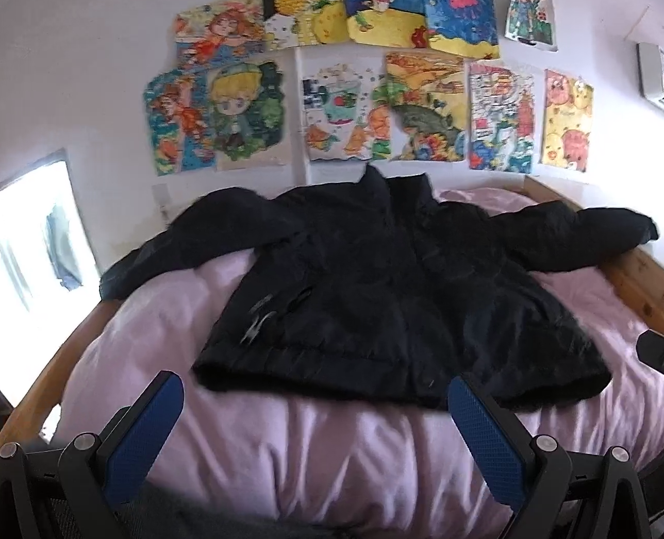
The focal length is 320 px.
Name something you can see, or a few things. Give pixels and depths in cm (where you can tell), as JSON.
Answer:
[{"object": "window", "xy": [2, 255]}, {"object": "jacket", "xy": [394, 286]}, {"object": "pink quilt", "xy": [337, 456], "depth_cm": 24.5}]

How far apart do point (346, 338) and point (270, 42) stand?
96.8cm

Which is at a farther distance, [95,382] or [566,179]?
[566,179]

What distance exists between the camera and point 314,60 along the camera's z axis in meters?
0.851

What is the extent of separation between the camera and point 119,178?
1.044 meters

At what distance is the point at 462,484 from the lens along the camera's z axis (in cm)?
21.2

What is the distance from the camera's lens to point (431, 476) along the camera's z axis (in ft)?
0.738

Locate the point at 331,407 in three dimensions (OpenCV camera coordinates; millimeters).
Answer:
(0, 131, 281)

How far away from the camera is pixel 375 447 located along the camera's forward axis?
247 millimetres

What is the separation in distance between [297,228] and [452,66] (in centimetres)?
77.4

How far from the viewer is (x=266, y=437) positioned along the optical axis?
257 millimetres

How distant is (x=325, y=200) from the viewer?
77.2 centimetres

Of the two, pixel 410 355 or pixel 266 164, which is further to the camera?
pixel 266 164

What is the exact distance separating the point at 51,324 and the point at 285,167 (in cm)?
186.1

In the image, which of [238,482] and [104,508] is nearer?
[104,508]

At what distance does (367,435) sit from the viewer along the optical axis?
25.6cm

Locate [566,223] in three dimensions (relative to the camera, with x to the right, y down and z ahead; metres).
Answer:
(0.515, -0.106, 0.547)

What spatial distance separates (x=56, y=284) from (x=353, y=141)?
69.04 inches
